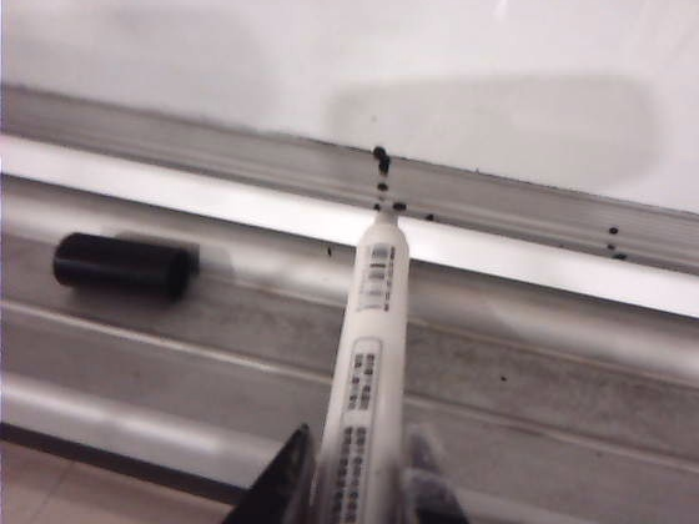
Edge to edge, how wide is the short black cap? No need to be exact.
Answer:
The short black cap measures 16 mm across.
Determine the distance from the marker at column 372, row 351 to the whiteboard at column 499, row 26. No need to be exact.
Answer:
Straight-line distance, the marker to the whiteboard: 76 mm.
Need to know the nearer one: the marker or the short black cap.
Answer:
Out of the marker and the short black cap, closest to the camera is the marker.
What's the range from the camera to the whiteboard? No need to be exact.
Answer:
The scene depth at the whiteboard is 124 mm.
